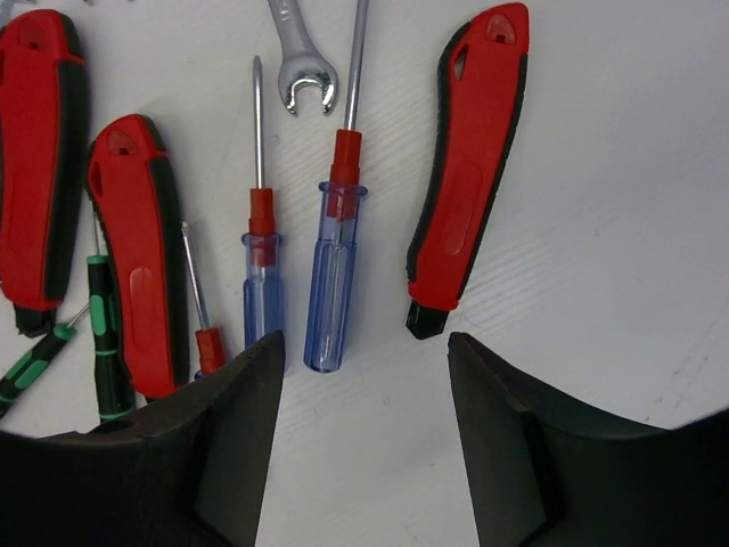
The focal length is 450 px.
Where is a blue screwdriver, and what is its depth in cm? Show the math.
Pixel: (335, 250)
Edge pixels: (320, 184), (364, 188)
Size in the image = √((364 − 320)² + (188 − 184)²) = 44 px
Physical size ≈ 2.1 cm
Distance = focal length × physical size ÷ size in the image = 450 × 2.1 ÷ 44 = 21.5 cm
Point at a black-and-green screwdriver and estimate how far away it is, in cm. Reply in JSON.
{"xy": [31, 365], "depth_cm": 23.3}
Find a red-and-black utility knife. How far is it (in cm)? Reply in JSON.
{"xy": [482, 67], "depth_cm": 19.5}
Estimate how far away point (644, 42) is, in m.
0.211
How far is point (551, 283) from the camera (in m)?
0.232
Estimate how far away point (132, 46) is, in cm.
21.6
